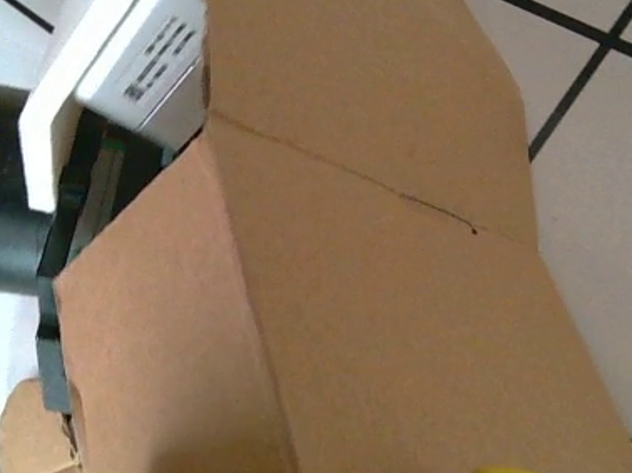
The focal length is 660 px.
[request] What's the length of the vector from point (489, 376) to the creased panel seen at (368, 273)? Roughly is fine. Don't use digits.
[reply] four centimetres
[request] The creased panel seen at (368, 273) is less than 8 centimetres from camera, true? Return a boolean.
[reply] false
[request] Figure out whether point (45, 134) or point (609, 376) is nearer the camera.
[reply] point (45, 134)
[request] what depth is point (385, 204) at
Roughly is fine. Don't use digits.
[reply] thirteen centimetres
